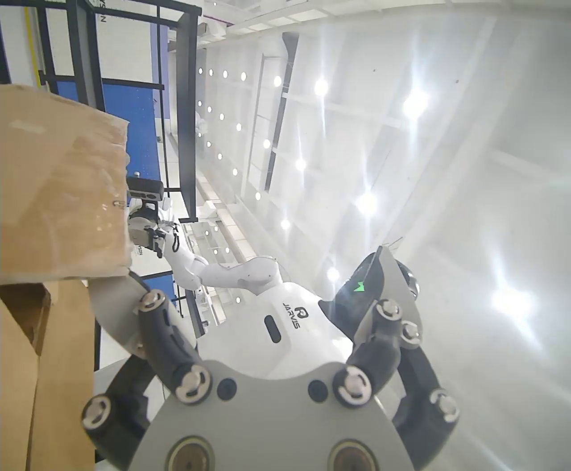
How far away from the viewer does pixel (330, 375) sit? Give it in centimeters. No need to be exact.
Relative to the camera, pixel (330, 375) sits at a depth of 6 centimeters.
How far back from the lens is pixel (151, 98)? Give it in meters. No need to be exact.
In camera coordinates, pixel (151, 98) has a depth of 2.33 meters.
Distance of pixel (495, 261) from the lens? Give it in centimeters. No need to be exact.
From the viewpoint of this photo, pixel (495, 261) is 233 centimeters away.
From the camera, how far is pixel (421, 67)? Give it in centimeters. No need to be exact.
The z-distance from the camera to pixel (421, 67) is 304 centimeters.
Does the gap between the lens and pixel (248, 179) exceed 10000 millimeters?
No.
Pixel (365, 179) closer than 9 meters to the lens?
Yes.
